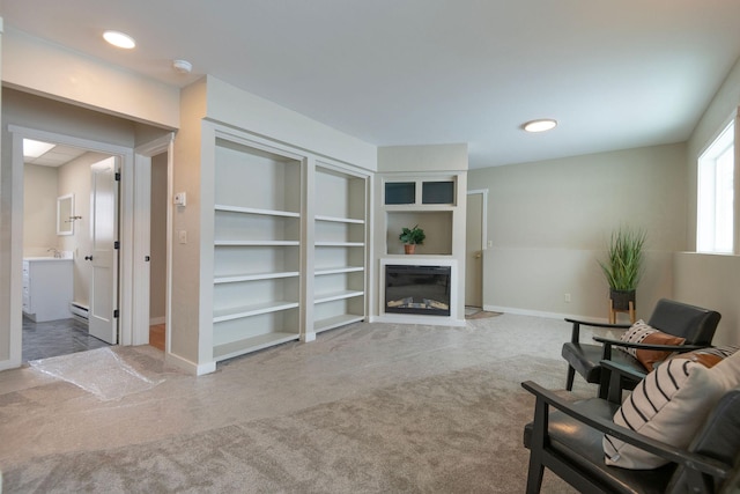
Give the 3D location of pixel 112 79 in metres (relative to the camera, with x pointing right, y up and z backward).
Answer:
(-1.97, 1.28, -2.71)

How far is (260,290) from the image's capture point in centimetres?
391

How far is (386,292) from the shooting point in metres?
4.95

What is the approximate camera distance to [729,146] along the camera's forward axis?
3.08 meters

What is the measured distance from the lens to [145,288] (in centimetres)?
374

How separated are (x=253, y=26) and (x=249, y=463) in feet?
8.14

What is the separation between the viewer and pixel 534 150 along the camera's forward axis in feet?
16.3

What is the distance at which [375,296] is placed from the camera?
4.97 meters

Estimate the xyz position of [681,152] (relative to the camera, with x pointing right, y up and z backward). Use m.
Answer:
(3.97, 1.21, -4.52)

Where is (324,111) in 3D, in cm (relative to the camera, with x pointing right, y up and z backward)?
(-47, 138, -362)

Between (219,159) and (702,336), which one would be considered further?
(219,159)

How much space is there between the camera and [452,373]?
9.86 ft

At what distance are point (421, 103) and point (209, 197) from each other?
6.86ft

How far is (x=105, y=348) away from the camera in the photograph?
357 cm

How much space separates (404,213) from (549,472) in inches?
156

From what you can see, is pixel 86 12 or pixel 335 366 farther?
pixel 335 366

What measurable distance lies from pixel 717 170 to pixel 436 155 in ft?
9.41

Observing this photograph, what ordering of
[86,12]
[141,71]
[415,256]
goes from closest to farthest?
1. [86,12]
2. [141,71]
3. [415,256]

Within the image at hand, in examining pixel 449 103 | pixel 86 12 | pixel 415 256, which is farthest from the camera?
pixel 415 256

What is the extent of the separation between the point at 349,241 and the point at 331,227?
1.33 ft

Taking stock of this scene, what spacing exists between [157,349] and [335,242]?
231 centimetres

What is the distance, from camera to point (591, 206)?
16.8 ft

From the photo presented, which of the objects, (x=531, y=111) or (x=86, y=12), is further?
(x=531, y=111)
